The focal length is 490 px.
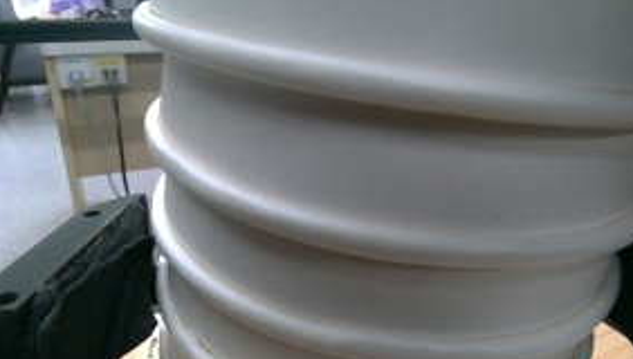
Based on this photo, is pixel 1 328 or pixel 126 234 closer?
pixel 1 328

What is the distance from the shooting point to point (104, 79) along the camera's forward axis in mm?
1351

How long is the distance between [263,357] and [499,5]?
0.05 metres

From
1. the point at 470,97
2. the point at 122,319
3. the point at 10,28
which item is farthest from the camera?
the point at 10,28

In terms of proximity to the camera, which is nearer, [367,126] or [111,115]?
[367,126]

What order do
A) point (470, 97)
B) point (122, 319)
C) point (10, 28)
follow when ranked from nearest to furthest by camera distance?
point (470, 97) < point (122, 319) < point (10, 28)

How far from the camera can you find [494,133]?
0.04m

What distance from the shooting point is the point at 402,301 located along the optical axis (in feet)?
0.17

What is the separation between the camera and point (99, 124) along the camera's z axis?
1392 millimetres

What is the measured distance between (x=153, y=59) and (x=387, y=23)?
1474 millimetres

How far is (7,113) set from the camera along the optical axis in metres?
3.05

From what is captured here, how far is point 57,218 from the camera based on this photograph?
1.88 m

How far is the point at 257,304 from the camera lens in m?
0.06

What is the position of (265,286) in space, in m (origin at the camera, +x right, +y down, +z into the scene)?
(-0.006, 0.012, 0.056)

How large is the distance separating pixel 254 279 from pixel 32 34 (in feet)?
3.44

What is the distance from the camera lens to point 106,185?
1.54 meters

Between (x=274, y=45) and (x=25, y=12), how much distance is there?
4293mm

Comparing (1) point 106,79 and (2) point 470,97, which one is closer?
(2) point 470,97

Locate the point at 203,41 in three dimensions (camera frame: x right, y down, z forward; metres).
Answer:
(-0.011, -0.014, 0.049)

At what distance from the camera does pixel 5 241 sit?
5.627ft

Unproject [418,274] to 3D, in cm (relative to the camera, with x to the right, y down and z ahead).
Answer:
(1.1, 1.0, 5.0)

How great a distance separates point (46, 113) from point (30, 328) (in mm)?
3465
